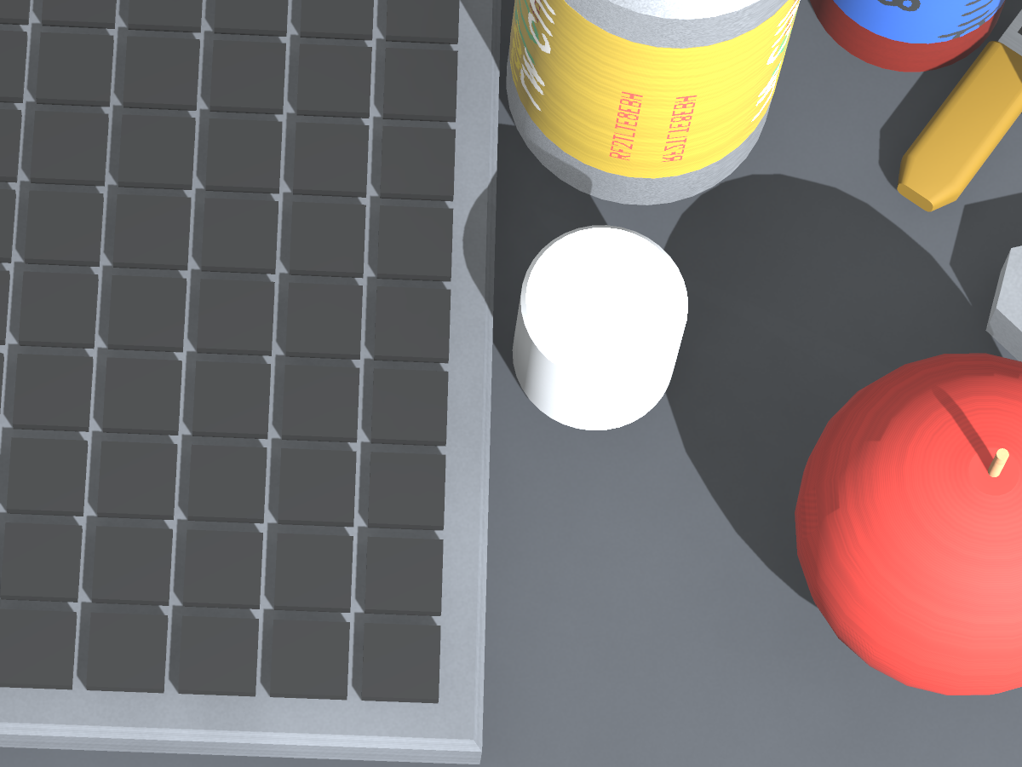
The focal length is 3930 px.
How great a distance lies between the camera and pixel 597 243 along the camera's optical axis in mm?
839

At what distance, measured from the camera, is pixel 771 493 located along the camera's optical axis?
0.855 meters

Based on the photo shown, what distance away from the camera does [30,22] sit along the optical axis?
2.853 ft

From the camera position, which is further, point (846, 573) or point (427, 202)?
point (427, 202)

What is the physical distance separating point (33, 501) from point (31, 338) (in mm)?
37

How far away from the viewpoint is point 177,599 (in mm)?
824

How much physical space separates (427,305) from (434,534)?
0.168ft

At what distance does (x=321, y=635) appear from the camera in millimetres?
820

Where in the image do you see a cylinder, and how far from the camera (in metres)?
(599, 327), 0.832 metres

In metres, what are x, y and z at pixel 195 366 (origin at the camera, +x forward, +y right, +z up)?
(0.843, -0.068, 0.004)

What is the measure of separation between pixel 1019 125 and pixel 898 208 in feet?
0.115

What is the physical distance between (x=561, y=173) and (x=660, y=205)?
23mm

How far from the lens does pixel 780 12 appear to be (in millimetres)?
810

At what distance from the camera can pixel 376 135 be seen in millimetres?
865

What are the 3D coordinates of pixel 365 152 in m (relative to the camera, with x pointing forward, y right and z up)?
(0.860, -0.032, 0.051)

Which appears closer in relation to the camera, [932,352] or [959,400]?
[959,400]

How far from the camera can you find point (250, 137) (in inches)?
33.84

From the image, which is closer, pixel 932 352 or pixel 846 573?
pixel 846 573
